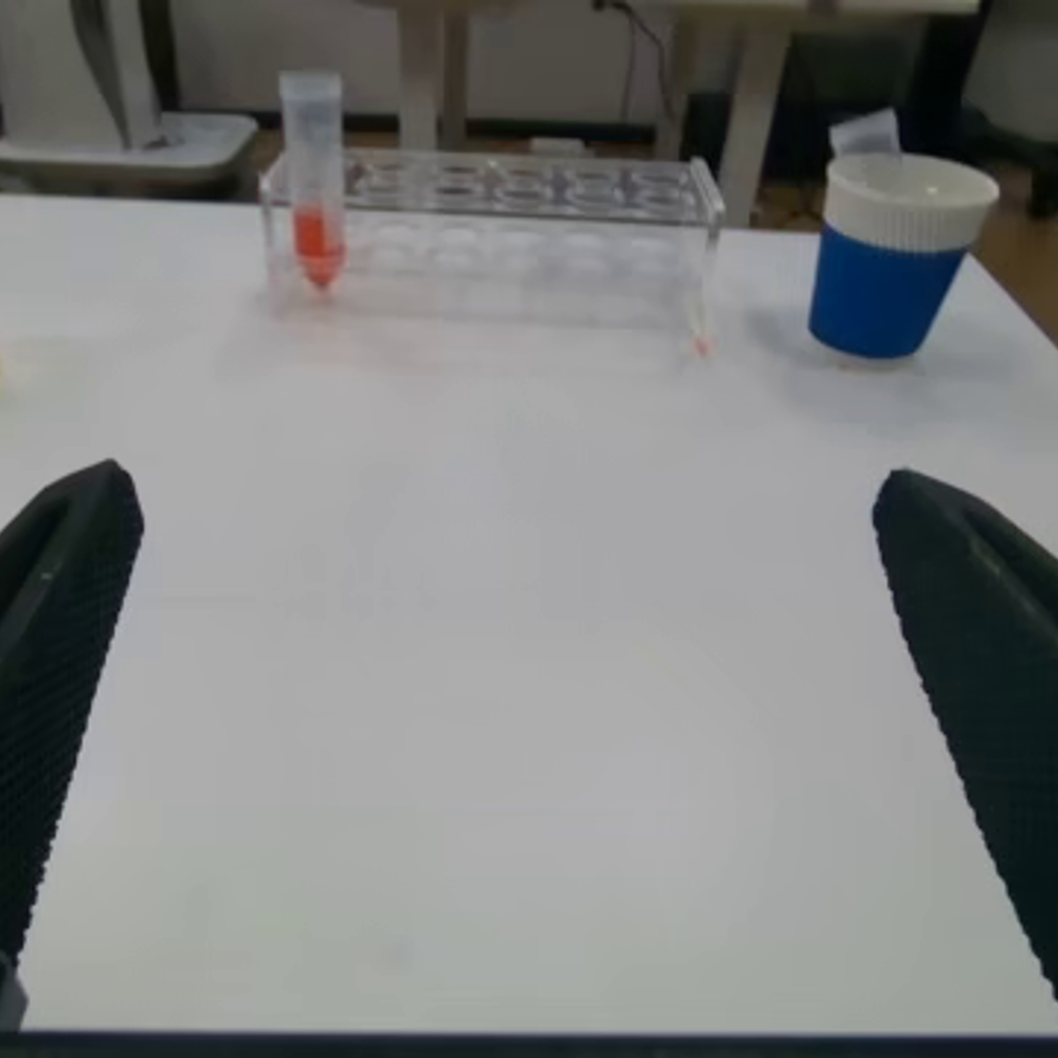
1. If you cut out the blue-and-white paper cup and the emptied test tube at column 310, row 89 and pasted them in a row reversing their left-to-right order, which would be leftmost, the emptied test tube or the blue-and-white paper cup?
the blue-and-white paper cup
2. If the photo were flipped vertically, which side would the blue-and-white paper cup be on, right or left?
right
